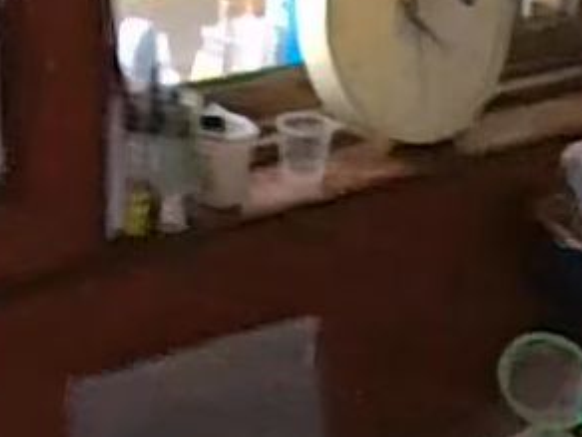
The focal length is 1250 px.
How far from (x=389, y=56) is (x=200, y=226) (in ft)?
1.09

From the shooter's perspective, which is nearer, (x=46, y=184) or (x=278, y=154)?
(x=46, y=184)

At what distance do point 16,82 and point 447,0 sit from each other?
0.62 meters

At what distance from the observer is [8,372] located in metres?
1.25

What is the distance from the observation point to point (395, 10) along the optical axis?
1498 millimetres

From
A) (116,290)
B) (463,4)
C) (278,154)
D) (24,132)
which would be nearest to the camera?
(24,132)

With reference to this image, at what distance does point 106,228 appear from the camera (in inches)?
49.81

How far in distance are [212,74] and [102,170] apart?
34.8 cm

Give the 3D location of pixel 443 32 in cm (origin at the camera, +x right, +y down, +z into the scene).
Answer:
(18.7, -22.8, 156.2)

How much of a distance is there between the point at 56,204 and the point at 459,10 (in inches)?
24.27

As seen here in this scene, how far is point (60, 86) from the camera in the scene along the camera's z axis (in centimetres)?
118.0

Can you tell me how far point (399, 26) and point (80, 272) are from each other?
0.51 metres

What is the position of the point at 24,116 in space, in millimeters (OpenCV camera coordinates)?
(-248, -95, 1168)

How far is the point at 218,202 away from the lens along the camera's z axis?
135.9cm

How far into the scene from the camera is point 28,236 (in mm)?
1217

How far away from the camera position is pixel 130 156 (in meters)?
1.26

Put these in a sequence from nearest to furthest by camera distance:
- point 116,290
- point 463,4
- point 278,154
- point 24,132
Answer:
point 24,132 → point 116,290 → point 278,154 → point 463,4

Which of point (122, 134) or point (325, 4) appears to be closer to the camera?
point (122, 134)

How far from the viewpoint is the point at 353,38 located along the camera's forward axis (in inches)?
57.46

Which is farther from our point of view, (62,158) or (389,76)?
(389,76)

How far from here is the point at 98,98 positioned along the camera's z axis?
121.4 cm

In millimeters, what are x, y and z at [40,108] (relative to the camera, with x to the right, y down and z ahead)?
(-235, -103, 1177)

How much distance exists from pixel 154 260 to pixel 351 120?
31.4cm
